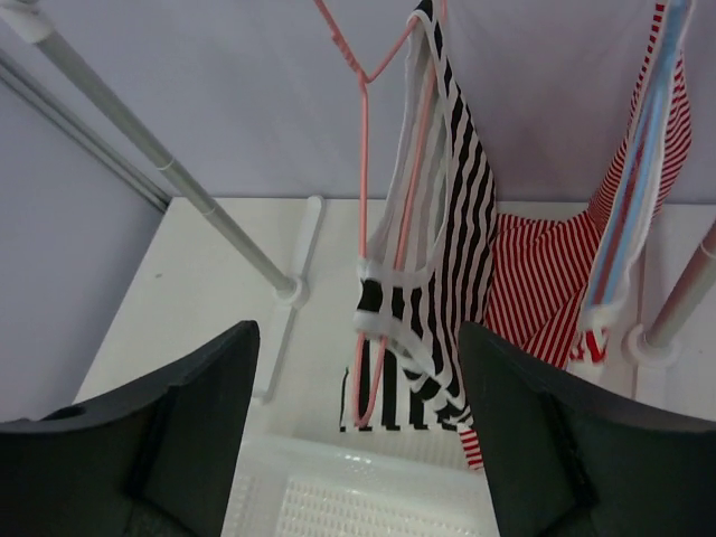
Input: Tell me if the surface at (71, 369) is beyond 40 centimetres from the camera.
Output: Yes
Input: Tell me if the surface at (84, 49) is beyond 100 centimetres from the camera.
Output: No
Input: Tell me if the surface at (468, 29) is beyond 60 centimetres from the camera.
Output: No
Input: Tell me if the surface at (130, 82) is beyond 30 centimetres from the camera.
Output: Yes
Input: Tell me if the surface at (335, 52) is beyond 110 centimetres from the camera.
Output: No
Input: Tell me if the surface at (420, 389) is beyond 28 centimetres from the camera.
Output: Yes
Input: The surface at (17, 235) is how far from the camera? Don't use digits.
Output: Seventy-one centimetres
